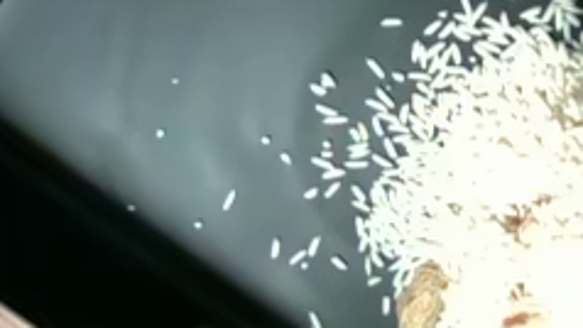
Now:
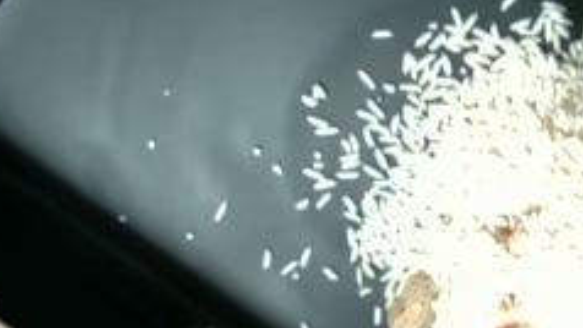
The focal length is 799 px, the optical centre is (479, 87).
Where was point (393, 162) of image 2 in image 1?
[402, 151]
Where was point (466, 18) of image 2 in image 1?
[476, 6]
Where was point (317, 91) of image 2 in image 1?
[326, 80]
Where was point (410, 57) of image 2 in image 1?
[419, 46]
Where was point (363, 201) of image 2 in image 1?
[372, 191]
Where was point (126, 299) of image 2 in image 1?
[134, 288]
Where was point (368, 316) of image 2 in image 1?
[377, 306]
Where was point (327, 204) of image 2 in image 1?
[335, 193]
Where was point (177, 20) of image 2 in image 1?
[185, 8]
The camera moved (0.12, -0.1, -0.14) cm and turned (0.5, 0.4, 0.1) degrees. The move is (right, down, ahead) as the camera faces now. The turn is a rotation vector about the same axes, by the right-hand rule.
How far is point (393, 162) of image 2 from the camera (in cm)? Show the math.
Match in image 1: (402, 151)
Lens distortion: small
With the camera's turn undone = (402, 151) rotated by (-0.5, -0.4, -0.1) degrees = (396, 158)
Disparity in y = 158 - 162 = -4 px, too small to triangulate
Estimated depth ≈ 22.8 cm
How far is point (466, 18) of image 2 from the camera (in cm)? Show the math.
Match in image 1: (476, 6)
Lens distortion: small
With the camera's turn undone = (476, 6) rotated by (-0.5, -0.4, -0.1) degrees = (470, 13)
Disparity in y = 13 - 18 = -5 px, too small to triangulate
Estimated depth ≈ 22.1 cm
